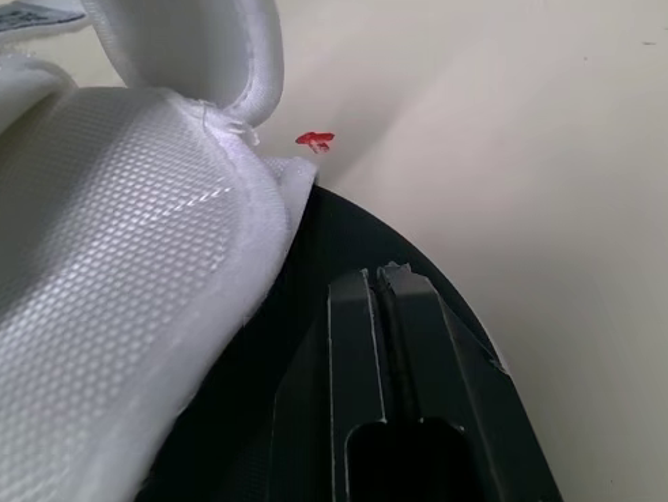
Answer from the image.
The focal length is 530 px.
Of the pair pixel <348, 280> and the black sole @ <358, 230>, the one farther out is the black sole @ <358, 230>.
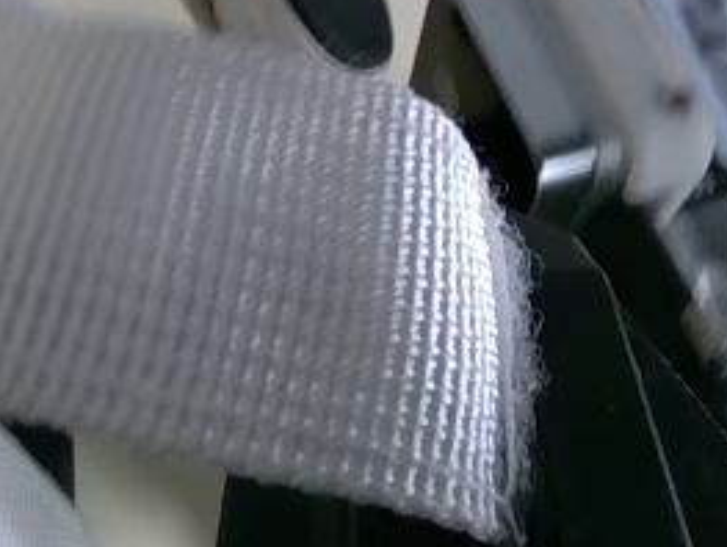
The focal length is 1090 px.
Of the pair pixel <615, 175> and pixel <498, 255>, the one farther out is pixel <615, 175>.
